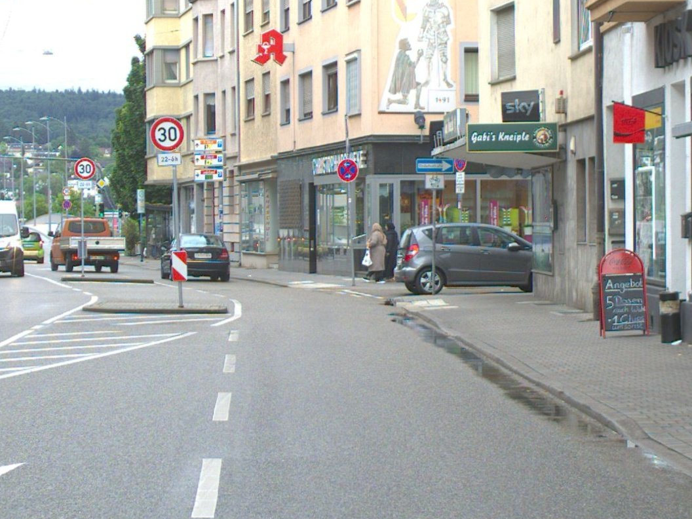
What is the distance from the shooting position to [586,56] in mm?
38358

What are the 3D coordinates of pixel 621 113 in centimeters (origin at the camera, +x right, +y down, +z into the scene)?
(414, -219, 3398)

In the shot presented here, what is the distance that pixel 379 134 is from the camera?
61492 millimetres

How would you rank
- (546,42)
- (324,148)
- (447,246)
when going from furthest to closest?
(324,148) > (447,246) > (546,42)

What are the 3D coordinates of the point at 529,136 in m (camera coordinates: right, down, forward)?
(3.16, -2.10, 38.90)

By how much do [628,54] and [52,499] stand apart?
2233cm

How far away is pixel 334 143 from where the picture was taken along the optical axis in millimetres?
68858

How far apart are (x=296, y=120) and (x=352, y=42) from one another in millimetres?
10770

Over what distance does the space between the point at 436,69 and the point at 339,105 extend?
25.8 feet

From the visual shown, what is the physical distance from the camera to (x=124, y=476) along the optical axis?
13.8 meters

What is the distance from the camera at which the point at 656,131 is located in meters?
28.8

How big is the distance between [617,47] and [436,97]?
25.9 meters

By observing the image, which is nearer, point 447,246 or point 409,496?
point 409,496

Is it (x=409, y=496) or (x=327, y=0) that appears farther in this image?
(x=327, y=0)

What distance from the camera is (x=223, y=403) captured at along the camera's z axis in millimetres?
19361

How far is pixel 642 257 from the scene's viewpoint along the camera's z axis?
1138 inches

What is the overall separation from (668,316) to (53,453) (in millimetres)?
15566

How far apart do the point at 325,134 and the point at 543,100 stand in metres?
31.3

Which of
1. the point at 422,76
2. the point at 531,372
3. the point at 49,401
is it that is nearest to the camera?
the point at 49,401

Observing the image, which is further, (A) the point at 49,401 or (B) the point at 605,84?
(B) the point at 605,84

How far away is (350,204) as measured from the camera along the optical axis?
66.0m

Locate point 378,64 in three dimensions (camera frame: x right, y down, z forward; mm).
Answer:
(884, -5283, 61301)

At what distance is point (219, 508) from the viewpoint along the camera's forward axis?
12040 mm
